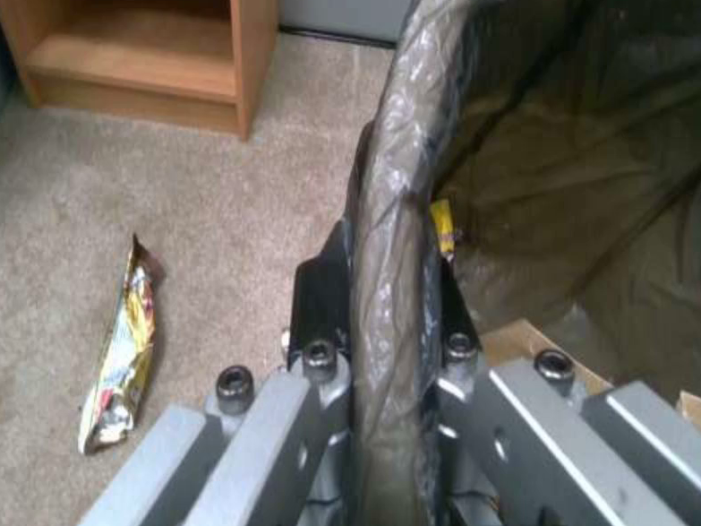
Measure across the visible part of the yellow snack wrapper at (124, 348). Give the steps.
Real span ~ 6.1 cm
Opposite edges: (106, 343), (152, 357)
Span in the image = sqrt((152 - 106)**2 + (357 - 343)**2) = 48 px
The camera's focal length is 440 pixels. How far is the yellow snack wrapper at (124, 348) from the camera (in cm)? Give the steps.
Distance = focal length * real span / span in the image = 440 * 6.1 / 48 = 55.9 cm
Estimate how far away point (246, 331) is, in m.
0.577
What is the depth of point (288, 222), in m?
0.690
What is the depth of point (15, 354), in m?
0.531
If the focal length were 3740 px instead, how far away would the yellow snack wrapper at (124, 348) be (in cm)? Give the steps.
Distance = focal length * real span / span in the image = 3740 * 6.1 / 48 = 475.3 cm
